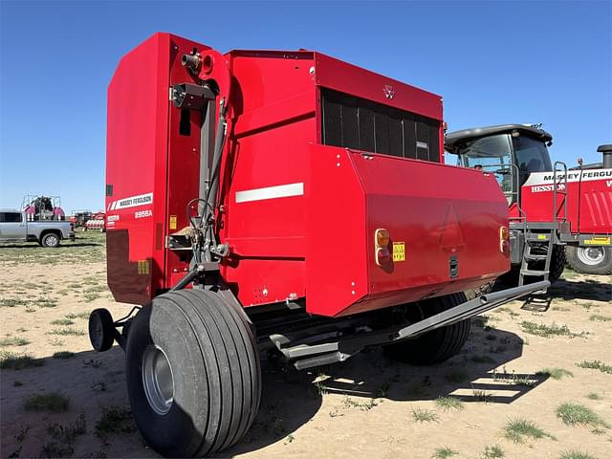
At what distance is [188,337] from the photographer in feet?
10.1

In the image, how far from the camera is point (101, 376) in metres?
4.93

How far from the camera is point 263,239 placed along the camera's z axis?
11.6 feet

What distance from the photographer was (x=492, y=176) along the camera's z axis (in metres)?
4.09

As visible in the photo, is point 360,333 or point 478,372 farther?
point 478,372

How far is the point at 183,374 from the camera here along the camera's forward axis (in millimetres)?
3051

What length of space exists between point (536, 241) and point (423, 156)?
5200mm

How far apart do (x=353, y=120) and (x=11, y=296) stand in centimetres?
910

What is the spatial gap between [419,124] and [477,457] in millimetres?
2606

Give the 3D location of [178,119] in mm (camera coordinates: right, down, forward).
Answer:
(-1046, -905, 3982)

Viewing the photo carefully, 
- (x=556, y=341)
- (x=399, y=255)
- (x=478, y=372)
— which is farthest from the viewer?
(x=556, y=341)

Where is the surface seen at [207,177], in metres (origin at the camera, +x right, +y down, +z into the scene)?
(-0.78, -0.41, 3.87)

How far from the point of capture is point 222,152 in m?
3.80

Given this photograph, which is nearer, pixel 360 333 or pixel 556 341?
pixel 360 333

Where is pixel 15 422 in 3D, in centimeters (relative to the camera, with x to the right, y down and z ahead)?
(-226, 150, 379)

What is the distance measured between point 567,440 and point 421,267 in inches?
68.8

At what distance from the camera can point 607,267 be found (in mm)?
10680

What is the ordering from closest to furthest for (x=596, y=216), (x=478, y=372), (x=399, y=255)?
(x=399, y=255)
(x=478, y=372)
(x=596, y=216)

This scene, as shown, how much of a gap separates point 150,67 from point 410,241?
8.59ft

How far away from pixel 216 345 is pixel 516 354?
410 centimetres

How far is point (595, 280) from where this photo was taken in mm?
11703

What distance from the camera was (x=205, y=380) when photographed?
9.73ft

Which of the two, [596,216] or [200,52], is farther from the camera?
[596,216]
